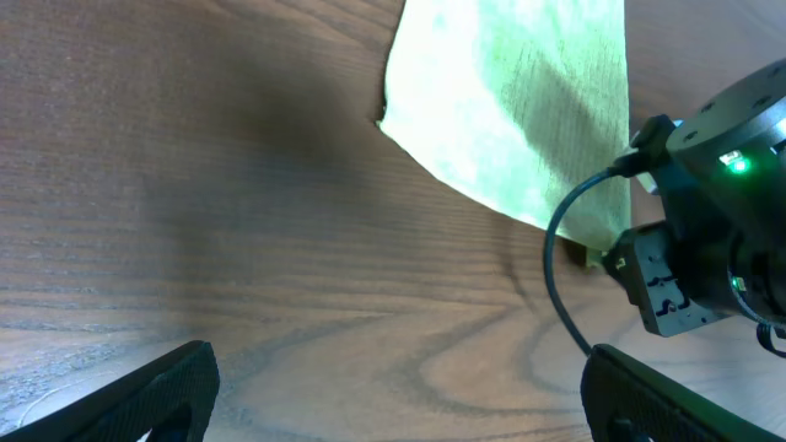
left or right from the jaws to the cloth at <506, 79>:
right
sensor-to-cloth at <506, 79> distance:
33.1 centimetres
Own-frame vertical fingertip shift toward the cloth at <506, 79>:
up
